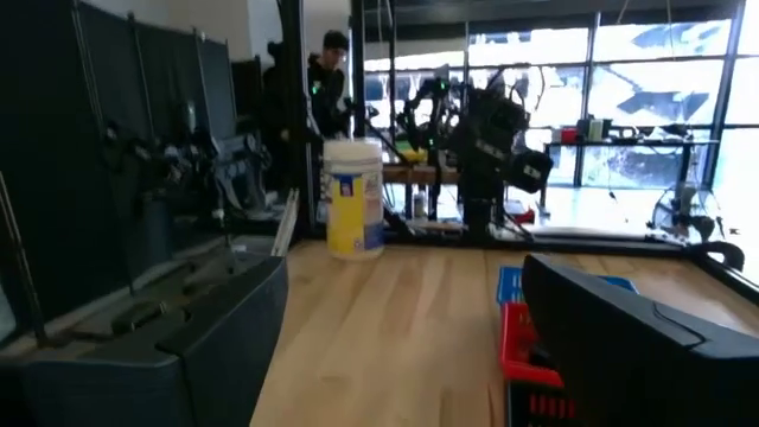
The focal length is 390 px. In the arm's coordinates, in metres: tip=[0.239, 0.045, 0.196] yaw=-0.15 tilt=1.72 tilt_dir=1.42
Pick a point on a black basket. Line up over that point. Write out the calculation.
Black basket: at (539, 403)
Spot straight below the gripper: below the image
Error right in the image ~ 0.105 m
Error up in the image ~ 0.155 m
Image right, in the arm's axes = (cos(yaw), sin(yaw)) = (cos(-0.15), sin(-0.15)) = (0.989, -0.149)
Image up, in the arm's axes = (-sin(yaw), cos(yaw)) = (0.149, 0.989)
Move = error right * image right + error up * image up = 0.105 * (0.989, -0.149) + 0.155 * (0.149, 0.989) = (0.127, 0.138) m
New position = tip + move = (0.239, 0.045) + (0.127, 0.138) = (0.366, 0.183) m
Distance to move = sqrt(0.127**2 + 0.138**2) = 0.188 m
Lined up before the move (within 0.02 m)? 0.188 >= 0.02, so no
